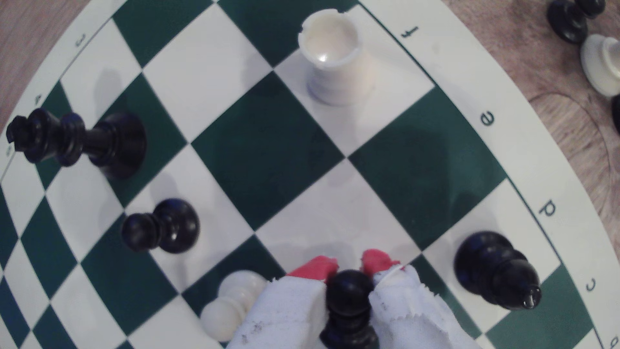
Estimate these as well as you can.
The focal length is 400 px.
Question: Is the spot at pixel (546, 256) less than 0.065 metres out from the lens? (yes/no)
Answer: No.

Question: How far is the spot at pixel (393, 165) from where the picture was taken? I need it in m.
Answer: That's 0.116 metres.

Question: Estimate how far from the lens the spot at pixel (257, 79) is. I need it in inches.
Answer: I'd say 4.8 inches.

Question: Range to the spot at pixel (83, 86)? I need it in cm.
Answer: It's about 12.9 centimetres away.

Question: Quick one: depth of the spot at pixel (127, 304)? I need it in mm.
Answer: It's roughly 125 millimetres from the lens.

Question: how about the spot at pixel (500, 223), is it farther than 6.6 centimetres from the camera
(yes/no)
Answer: Yes.

